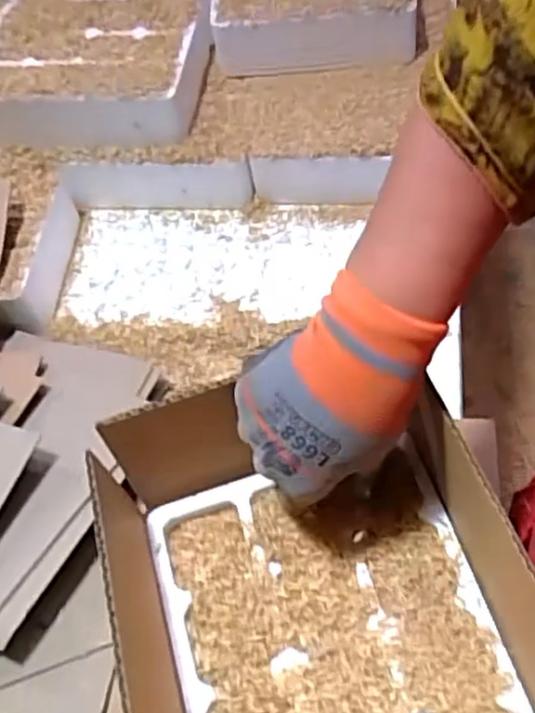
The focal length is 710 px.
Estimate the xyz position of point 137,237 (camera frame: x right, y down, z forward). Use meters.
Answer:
(-0.156, -0.143, 0.897)

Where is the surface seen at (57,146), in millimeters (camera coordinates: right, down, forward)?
(-242, -244, 876)

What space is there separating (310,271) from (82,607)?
428 mm

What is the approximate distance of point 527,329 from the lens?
1749 mm

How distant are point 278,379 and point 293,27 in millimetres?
650

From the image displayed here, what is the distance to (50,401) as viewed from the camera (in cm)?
70.3

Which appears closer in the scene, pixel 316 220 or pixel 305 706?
pixel 305 706

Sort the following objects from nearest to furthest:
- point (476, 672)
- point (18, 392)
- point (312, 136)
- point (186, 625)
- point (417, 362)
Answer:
point (417, 362)
point (476, 672)
point (186, 625)
point (18, 392)
point (312, 136)

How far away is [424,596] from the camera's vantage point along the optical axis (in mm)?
411

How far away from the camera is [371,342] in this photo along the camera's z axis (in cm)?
33.9

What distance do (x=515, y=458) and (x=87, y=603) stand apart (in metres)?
1.100

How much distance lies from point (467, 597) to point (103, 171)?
0.673 metres

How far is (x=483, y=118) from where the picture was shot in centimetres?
31.7

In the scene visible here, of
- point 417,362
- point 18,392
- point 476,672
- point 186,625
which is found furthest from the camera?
point 18,392

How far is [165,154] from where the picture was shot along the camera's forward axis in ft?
2.805

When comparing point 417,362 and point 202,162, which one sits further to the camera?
point 202,162

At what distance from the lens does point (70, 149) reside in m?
0.876

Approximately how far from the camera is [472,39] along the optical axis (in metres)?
0.322

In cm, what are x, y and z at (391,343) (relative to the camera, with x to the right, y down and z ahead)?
(6.0, -0.6, 33.7)

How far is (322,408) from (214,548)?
0.484 feet

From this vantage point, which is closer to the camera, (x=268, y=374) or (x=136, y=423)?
(x=268, y=374)

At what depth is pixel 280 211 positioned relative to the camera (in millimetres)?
888

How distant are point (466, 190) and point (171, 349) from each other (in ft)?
1.621
